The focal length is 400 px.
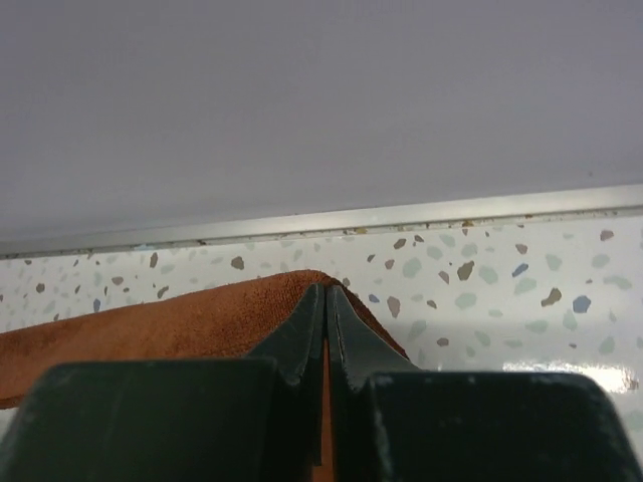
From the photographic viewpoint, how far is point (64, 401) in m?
0.032

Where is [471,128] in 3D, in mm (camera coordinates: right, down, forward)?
(105, -88, 290)

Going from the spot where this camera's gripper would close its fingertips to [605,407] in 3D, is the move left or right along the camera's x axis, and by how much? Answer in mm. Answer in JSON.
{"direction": "right", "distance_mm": 24}

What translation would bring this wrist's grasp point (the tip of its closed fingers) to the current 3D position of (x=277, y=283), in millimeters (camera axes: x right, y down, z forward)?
(-21, -2, 21)

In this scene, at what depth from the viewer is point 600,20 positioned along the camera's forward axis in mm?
198

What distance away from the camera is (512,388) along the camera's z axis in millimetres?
33

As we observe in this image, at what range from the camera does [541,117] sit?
27.5 cm

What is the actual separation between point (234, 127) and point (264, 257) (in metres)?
0.176

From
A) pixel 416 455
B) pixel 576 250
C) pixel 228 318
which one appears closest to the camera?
pixel 416 455

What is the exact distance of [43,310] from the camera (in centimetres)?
54.8

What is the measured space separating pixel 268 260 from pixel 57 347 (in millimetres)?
242

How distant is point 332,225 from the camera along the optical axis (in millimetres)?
432

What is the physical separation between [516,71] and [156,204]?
0.392m

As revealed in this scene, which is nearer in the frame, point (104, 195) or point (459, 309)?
point (459, 309)

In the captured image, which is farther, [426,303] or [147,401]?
[426,303]

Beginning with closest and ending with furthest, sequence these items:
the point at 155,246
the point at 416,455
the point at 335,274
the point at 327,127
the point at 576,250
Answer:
the point at 416,455, the point at 327,127, the point at 576,250, the point at 335,274, the point at 155,246

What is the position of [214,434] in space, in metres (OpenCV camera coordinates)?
(-0.009, 0.014, 0.030)

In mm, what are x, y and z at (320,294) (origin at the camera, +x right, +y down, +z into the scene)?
(-3, 16, 131)

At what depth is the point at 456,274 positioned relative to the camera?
368 mm

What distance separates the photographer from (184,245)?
0.496 metres

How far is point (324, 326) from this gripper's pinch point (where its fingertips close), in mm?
47

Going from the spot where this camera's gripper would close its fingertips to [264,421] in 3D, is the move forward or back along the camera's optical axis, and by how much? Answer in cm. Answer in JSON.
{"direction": "back", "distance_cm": 11.5}

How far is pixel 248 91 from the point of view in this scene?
0.264 metres

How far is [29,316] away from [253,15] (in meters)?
0.567

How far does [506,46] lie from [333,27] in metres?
0.097

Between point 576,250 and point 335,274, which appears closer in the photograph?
point 576,250

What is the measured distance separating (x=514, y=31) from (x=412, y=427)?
236mm
